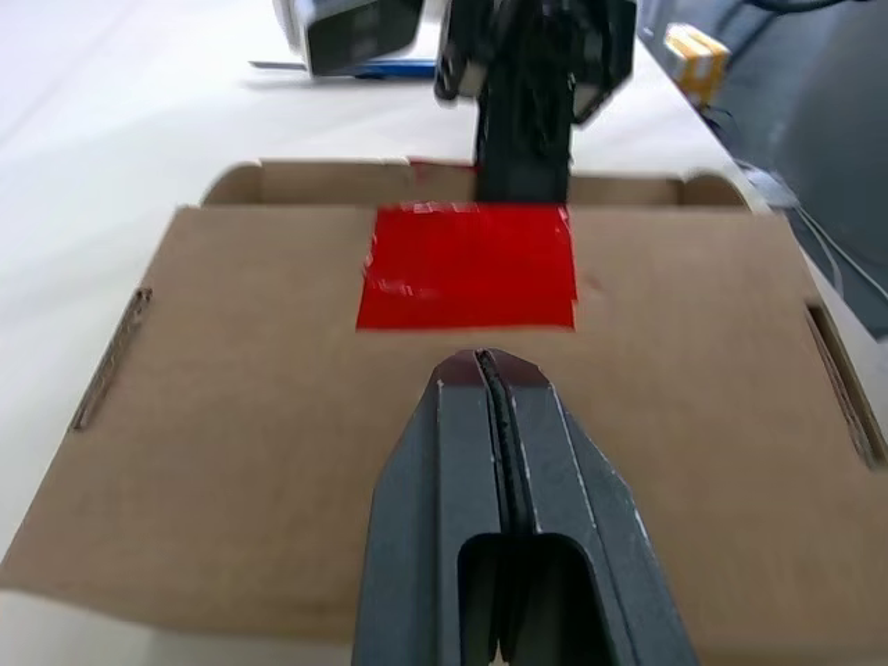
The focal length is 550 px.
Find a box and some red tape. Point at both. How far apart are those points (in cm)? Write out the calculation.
Box: at (201, 505), depth ~ 9.5 cm
Red tape: at (448, 264), depth ~ 12.5 cm
Difference across the image ~ 6.3 cm
Depth difference = 12.5 - 9.5 = 3.0 cm
Total distance = sqrt(difference across the image**2 + depth difference**2) = sqrt(6.3**2 + 3.0**2) = 7.0 cm
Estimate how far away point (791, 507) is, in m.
0.092
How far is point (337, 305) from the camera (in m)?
0.119
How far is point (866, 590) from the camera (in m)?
0.085
